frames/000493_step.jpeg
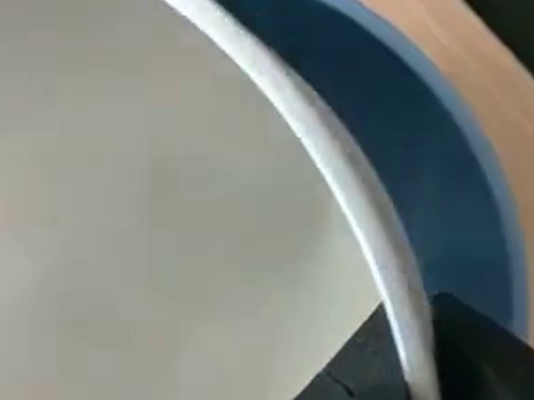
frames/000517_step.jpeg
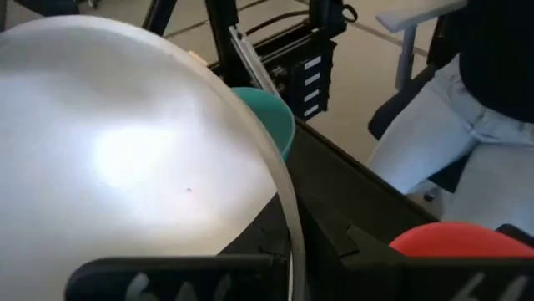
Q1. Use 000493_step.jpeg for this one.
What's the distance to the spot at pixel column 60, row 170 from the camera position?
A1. 13.9cm

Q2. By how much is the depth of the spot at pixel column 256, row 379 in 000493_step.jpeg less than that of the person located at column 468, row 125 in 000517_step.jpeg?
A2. 44.3cm

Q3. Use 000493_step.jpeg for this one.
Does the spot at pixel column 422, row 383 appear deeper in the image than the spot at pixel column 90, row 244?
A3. no

